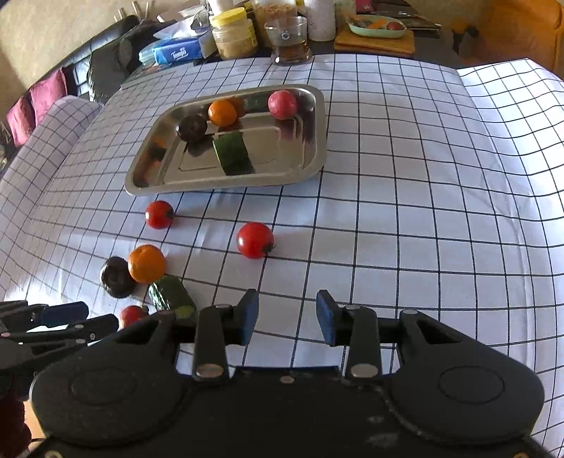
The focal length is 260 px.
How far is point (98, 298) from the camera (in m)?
0.252
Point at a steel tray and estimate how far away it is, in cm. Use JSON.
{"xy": [286, 152], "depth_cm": 31.2}
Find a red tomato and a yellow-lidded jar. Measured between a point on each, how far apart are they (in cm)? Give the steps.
Red tomato: pixel (255, 239), depth ~ 23.0 cm
Yellow-lidded jar: pixel (233, 31), depth ~ 41.3 cm
Offset across the image ~ 42.3 cm
Depth offset = 41.3 - 23.0 = 18.3 cm
Total distance = sqrt(offset across the image**2 + depth offset**2) = sqrt(42.3**2 + 18.3**2) = 46.1 cm
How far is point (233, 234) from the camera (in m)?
0.268
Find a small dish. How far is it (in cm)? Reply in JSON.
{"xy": [361, 31], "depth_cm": 42.4}
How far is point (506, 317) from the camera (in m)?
0.179
